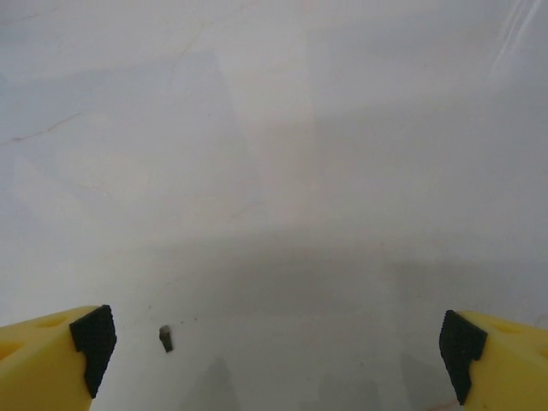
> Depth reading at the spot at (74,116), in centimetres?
about 22.2 centimeters
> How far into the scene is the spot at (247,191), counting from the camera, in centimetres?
about 16.6 centimeters
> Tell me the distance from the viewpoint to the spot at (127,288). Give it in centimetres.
about 14.9 centimeters
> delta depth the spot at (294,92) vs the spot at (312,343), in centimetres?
about 7.4 centimeters
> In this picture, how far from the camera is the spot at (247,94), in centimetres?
about 20.4 centimeters
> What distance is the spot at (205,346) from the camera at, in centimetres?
about 13.1 centimeters
